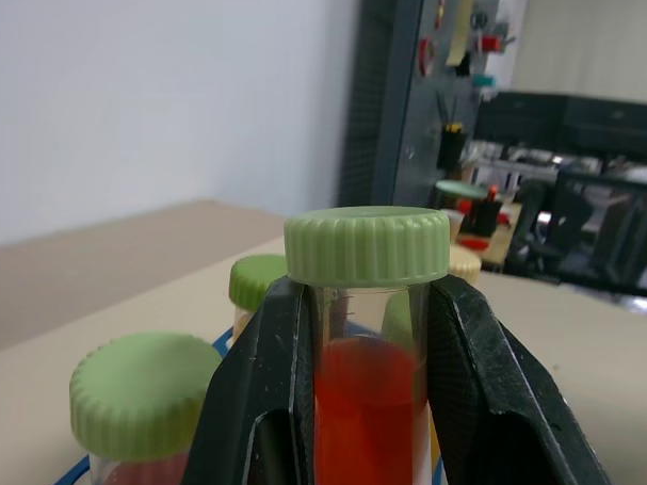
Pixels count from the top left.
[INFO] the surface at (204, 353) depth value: 0.115 meters
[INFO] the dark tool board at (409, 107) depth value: 0.999 meters
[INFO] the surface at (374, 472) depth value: 0.080 meters
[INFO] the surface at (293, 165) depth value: 0.939 meters
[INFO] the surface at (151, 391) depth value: 0.098 meters
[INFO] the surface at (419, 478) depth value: 0.083 meters
